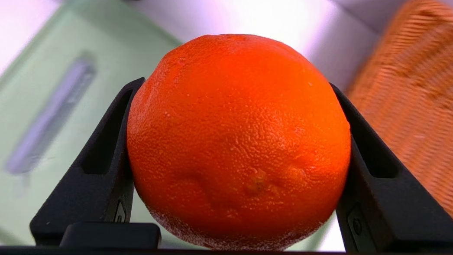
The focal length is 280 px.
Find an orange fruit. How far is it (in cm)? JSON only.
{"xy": [240, 136], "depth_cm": 6.8}
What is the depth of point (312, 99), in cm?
7.6
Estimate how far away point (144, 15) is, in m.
0.32
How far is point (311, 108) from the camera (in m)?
0.07
